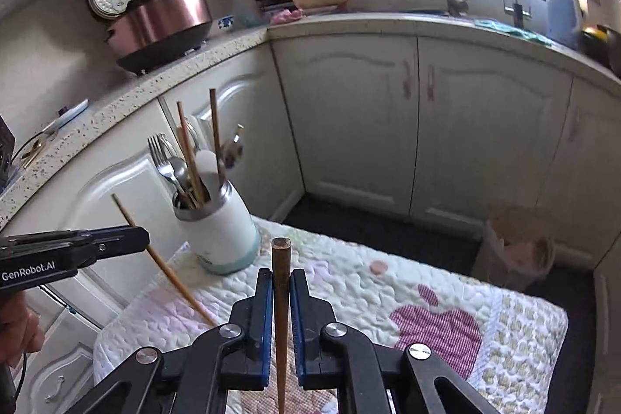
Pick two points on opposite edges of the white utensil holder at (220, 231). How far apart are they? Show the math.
Actual size ≈ 9.5 cm
Opposite edges: (187, 240), (249, 212)
Apparent size = √((249 − 187)² + (240 − 212)²) = 68 px
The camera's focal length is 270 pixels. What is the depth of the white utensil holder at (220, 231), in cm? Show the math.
Depth = focal length × actual size / apparent size = 270 × 9.5 / 68 = 37.7 cm
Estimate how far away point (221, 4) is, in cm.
98.2
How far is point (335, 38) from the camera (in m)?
0.634
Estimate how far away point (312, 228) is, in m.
1.078
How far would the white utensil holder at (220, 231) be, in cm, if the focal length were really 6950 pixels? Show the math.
Depth = focal length × actual size / apparent size = 6950 × 9.5 / 68 = 971.0 cm
